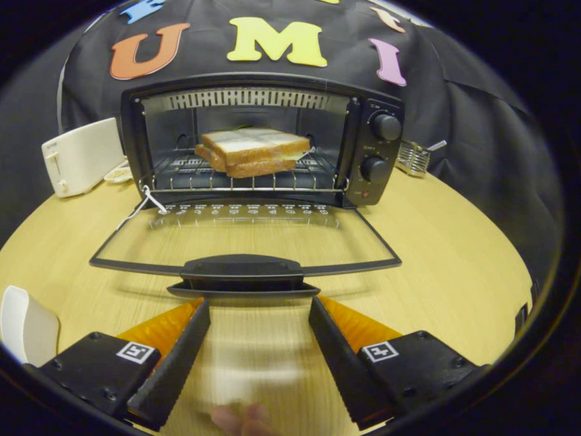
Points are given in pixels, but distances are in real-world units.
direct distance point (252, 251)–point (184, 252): 0.071 m
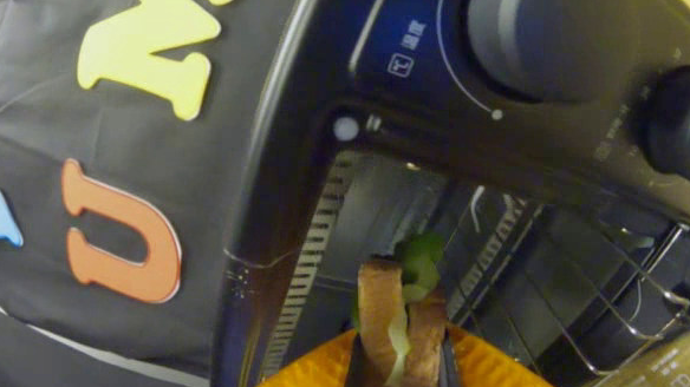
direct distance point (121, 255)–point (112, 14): 0.540 m
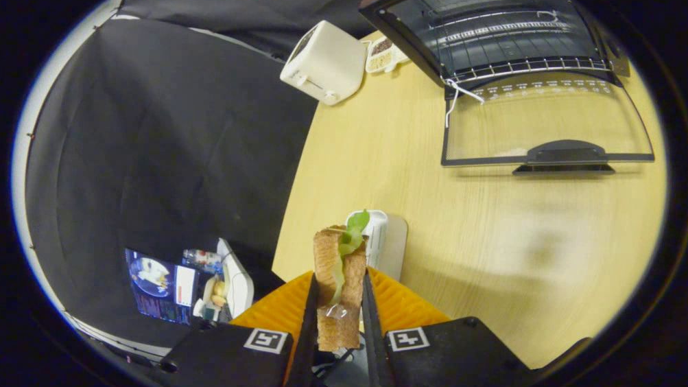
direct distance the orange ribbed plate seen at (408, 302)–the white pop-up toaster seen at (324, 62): 0.483 m
